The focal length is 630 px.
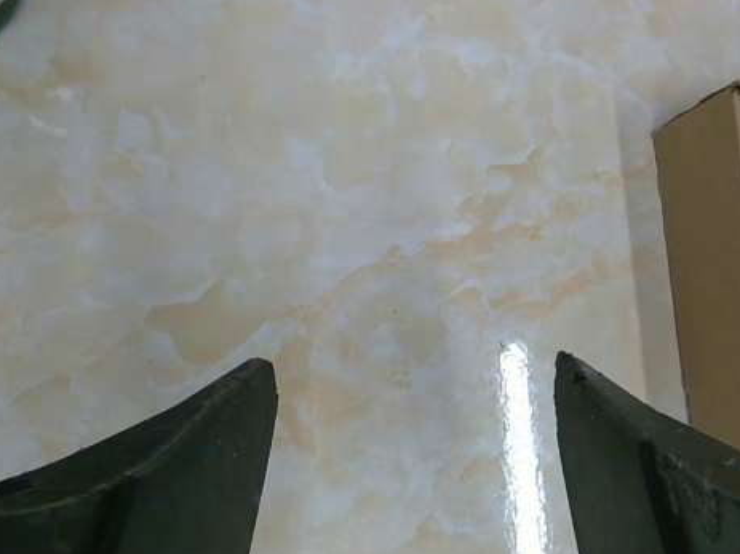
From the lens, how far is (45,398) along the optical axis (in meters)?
0.230

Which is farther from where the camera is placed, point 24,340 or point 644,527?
point 24,340

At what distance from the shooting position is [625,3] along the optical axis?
0.961 ft

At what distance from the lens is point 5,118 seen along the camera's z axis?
24.1 centimetres

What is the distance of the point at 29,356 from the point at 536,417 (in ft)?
0.647

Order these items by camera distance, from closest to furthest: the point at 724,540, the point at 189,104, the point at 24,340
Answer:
1. the point at 724,540
2. the point at 24,340
3. the point at 189,104

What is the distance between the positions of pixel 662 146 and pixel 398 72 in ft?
0.411

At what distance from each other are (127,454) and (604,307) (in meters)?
0.228

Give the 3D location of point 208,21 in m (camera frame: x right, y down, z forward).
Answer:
(-0.065, -0.104, 0.259)

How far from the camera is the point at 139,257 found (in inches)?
9.52

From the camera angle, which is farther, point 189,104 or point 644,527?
point 189,104

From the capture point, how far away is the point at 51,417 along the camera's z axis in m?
0.229

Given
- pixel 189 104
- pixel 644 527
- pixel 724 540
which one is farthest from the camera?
pixel 189 104

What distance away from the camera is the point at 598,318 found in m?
0.269

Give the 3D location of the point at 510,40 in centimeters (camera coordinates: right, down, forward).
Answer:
(6.4, -10.7, 28.0)

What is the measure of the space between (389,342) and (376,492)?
0.059m

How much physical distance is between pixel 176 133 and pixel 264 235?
0.053m

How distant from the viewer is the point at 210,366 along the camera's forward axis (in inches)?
9.47

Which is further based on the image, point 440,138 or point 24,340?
point 440,138

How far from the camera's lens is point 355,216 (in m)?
0.258

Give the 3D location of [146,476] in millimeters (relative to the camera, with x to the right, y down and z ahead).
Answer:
(-29, 26, 81)

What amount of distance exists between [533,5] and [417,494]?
222 millimetres

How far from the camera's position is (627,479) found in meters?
0.093
